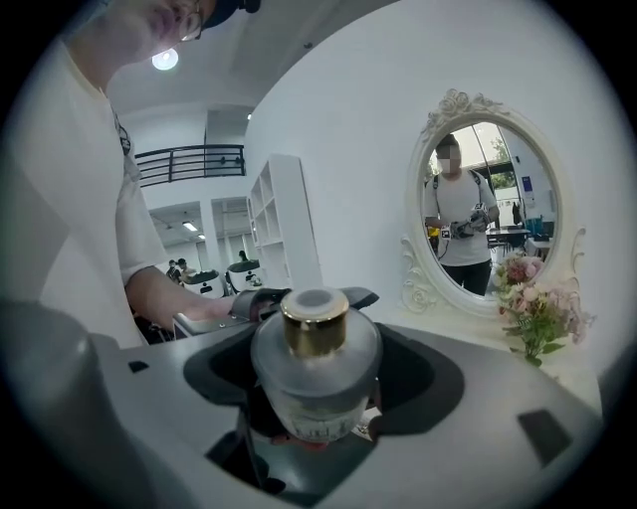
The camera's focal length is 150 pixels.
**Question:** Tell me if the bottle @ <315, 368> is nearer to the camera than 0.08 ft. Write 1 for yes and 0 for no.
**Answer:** 0

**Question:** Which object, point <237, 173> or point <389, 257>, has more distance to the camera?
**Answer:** Seen from the camera, of point <237, 173> and point <389, 257> the further one is point <237, 173>.

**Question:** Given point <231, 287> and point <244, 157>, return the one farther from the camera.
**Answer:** From the camera's viewpoint, the farther of point <231, 287> and point <244, 157> is point <244, 157>.

